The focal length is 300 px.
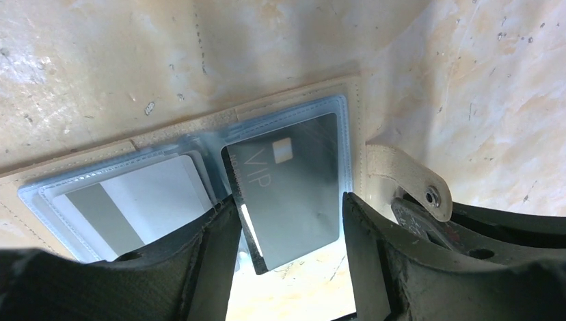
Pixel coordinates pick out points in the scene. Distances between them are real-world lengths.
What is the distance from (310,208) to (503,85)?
0.130 metres

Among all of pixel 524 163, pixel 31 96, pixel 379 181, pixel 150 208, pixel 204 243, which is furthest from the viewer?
pixel 524 163

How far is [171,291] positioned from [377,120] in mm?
127

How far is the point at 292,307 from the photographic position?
23.3cm

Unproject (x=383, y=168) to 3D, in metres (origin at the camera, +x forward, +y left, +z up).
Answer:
(0.166, -0.057, -0.004)

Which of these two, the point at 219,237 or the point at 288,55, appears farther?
the point at 288,55

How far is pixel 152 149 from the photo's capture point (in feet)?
0.423

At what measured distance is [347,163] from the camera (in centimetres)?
16.3

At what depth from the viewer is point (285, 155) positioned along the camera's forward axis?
0.143 metres

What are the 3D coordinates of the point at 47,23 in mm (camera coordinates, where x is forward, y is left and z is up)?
(98, 77, 45)

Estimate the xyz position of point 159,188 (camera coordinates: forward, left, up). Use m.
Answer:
(0.136, 0.056, -0.013)

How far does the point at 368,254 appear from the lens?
0.319ft

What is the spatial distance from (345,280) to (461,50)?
177 mm

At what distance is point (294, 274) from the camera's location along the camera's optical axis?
0.209 m

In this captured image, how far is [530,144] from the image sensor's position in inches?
7.82

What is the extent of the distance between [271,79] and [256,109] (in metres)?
0.015

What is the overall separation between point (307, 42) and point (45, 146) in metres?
0.114

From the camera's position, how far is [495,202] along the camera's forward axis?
0.227 meters

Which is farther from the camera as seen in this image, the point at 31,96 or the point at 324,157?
the point at 324,157

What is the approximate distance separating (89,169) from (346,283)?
7.69 inches

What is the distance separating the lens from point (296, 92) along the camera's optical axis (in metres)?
0.133

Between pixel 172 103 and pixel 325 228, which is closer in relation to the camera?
pixel 172 103

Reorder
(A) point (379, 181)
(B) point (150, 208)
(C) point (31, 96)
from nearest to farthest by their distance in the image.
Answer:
1. (C) point (31, 96)
2. (B) point (150, 208)
3. (A) point (379, 181)
